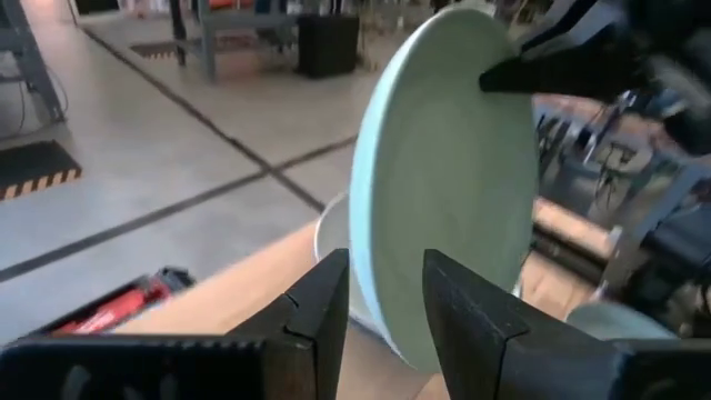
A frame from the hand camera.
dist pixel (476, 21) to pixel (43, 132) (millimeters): 3047
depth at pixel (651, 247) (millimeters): 521
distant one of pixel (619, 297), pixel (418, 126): pixel (619, 297)
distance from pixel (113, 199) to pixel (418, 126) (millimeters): 2184
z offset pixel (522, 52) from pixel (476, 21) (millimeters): 40
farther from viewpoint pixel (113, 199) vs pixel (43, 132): pixel (43, 132)
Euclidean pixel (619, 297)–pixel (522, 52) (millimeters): 528
